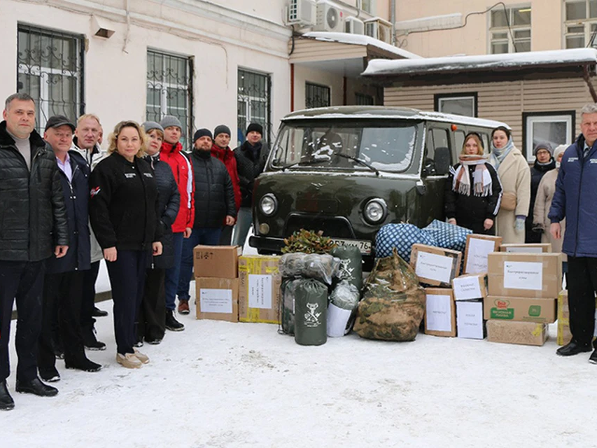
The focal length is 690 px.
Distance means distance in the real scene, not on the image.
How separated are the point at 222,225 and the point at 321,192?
3.54ft

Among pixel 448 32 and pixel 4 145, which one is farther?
pixel 448 32

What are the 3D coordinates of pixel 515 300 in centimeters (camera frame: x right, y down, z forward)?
(176, 62, 559)

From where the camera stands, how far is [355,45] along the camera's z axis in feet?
45.9

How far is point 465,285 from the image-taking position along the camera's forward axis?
573 centimetres

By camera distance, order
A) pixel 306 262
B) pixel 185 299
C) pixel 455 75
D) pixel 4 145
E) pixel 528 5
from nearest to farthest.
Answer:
1. pixel 4 145
2. pixel 306 262
3. pixel 185 299
4. pixel 455 75
5. pixel 528 5

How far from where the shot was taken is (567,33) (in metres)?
18.5

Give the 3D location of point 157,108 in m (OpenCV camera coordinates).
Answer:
(-2.38, -1.96, 11.67)

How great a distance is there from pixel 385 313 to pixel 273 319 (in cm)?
118

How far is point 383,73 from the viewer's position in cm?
1393

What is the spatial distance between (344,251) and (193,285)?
2.66 m

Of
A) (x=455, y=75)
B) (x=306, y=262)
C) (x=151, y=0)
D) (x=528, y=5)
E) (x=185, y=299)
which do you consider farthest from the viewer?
(x=528, y=5)

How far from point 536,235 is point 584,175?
7.83ft

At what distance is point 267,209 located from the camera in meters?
6.83

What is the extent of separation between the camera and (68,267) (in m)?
4.60

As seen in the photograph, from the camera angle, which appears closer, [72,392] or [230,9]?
[72,392]

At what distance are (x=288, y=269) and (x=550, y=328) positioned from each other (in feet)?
7.99

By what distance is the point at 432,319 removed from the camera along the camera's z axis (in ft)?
19.2

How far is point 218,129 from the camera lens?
7247 mm

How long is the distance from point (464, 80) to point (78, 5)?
7.74 m

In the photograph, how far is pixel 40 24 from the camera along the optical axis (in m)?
9.50

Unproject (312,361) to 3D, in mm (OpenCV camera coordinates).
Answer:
(103, 1014, 5086)

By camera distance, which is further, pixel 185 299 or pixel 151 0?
pixel 151 0
